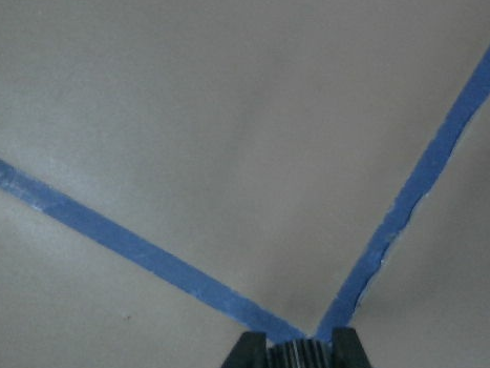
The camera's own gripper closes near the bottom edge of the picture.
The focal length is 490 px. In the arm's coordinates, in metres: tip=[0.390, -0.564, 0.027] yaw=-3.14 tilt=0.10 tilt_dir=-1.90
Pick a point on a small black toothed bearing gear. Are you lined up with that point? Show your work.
Small black toothed bearing gear: at (298, 363)
Spot straight below the gripper: (285, 328)
Offset right in the image ≈ -0.001 m
Offset up in the image ≈ 0.006 m, ignoring height (the point only appears below the landing spot because of the viewpoint)
Image right, in the arm's axes = (cos(yaw), sin(yaw)) = (cos(-3.14), sin(-3.14)) = (-1.000, -0.002)
Image up, in the arm's axes = (-sin(yaw), cos(yaw)) = (0.002, -1.000)
Move = offset right * image right + offset up * image up = -0.001 * (-1.000, -0.002) + 0.006 * (0.002, -1.000) = (0.001, -0.006) m
Goal = tip + move = (0.390, -0.564) + (0.001, -0.006) = (0.391, -0.570) m
Length of the move = sqrt(0.001^2 + (-0.006)^2) = 0.006 m
Lined up (within 0.02 m)? 0.006 < 0.02, so yes
